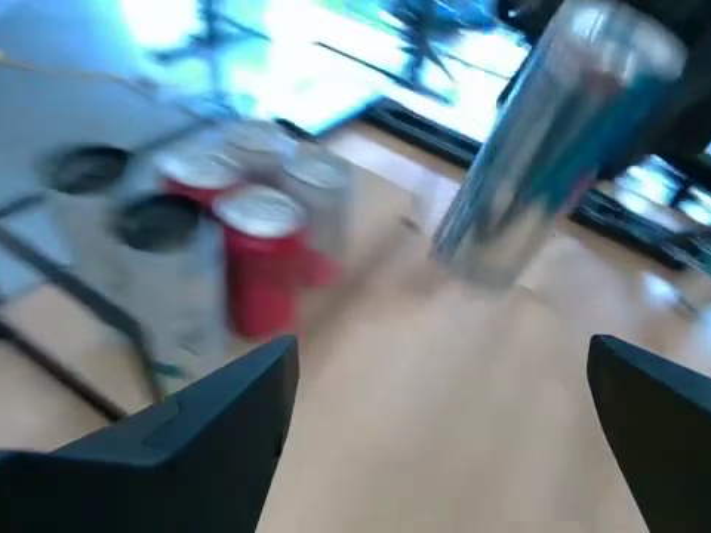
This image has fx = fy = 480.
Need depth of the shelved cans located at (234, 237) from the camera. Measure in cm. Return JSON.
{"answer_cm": 34}
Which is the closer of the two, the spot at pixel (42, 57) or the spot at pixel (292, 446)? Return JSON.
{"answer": "spot at pixel (292, 446)"}
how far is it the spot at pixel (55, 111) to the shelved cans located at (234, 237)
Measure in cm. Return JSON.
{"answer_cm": 231}
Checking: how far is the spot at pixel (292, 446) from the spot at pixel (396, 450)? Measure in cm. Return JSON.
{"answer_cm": 9}
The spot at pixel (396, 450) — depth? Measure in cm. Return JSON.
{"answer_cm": 41}
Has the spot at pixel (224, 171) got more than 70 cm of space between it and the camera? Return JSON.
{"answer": false}
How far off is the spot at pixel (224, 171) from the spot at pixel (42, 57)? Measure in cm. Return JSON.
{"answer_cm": 271}
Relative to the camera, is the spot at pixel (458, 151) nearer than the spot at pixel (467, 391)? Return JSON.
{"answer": false}
